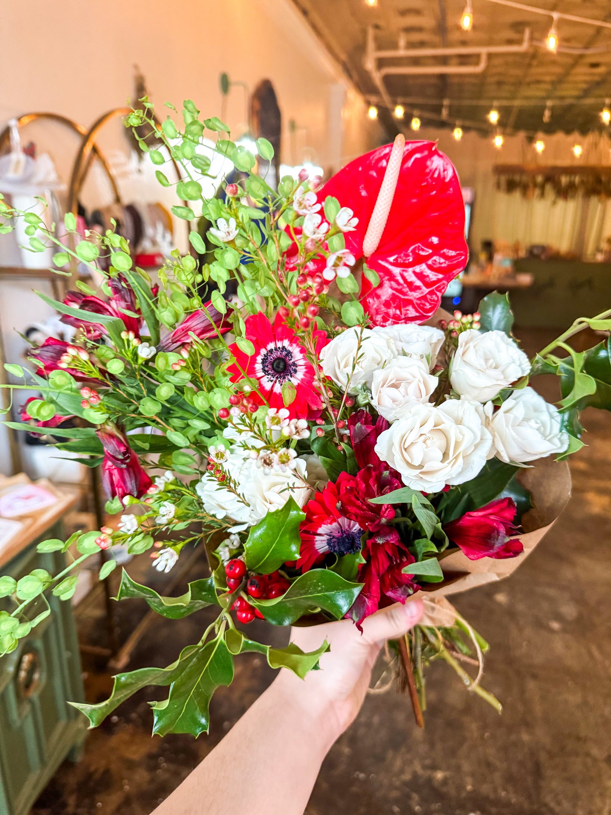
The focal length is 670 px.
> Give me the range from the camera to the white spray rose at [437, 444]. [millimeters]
366
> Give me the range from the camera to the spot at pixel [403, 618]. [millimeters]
477
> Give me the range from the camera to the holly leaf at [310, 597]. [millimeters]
370
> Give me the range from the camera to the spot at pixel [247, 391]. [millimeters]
391
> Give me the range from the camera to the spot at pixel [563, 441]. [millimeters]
392
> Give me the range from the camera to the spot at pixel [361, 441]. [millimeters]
406
